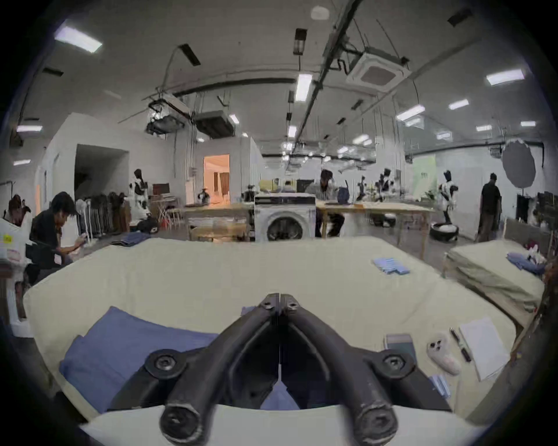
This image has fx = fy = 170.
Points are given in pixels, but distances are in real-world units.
The distance from point (387, 160) to point (250, 207) is 6.32 m.
The distance from point (396, 111) to point (142, 153) is 9.78 m.
The distance from point (323, 237) to point (386, 117) is 6.84 m.
Point (142, 153) has a depth from the camera of 3.81 m.
